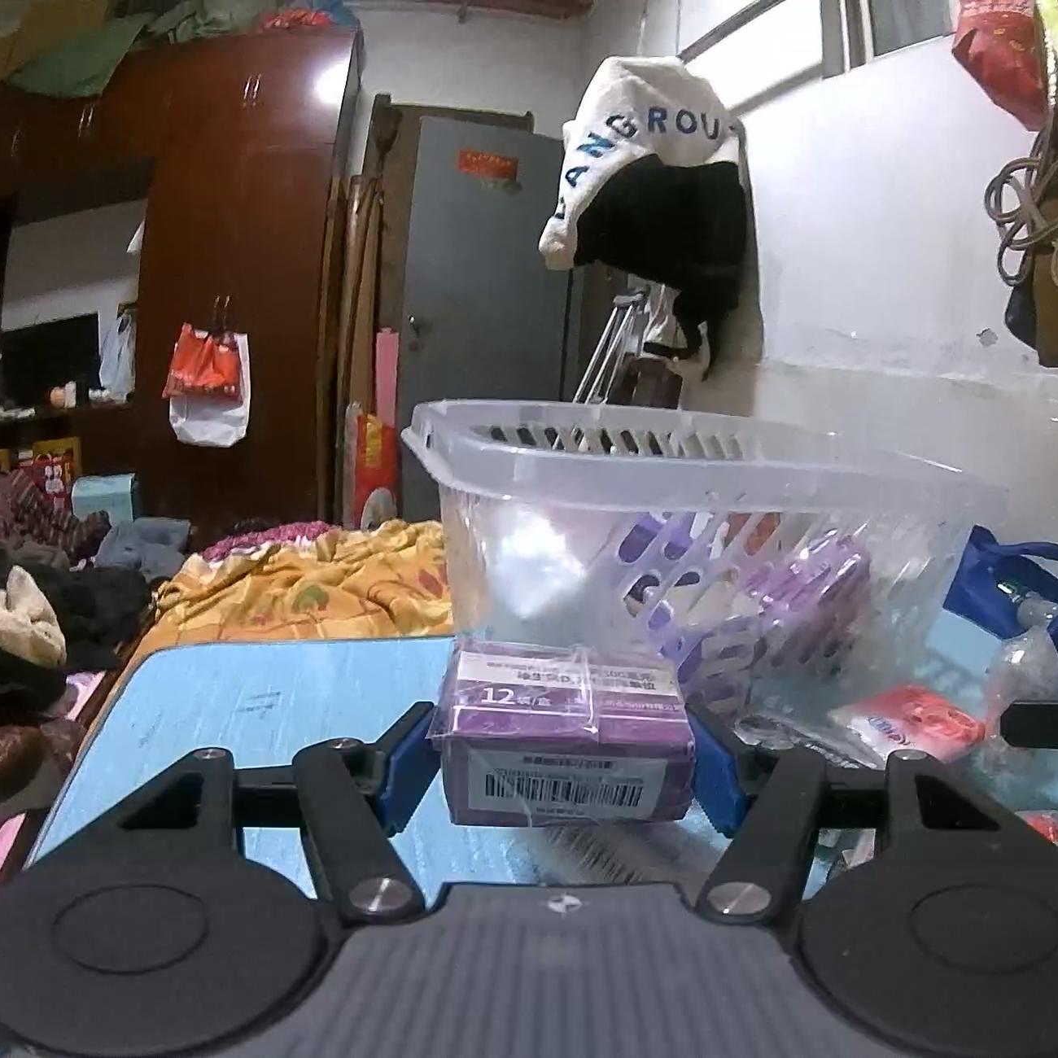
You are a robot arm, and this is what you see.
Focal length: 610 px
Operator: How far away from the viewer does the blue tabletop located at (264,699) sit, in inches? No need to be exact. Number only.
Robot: 10
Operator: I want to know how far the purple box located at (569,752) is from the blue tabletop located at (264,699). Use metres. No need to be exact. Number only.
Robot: 0.19
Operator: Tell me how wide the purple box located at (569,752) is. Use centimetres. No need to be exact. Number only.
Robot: 6
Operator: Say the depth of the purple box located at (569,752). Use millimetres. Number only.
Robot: 125
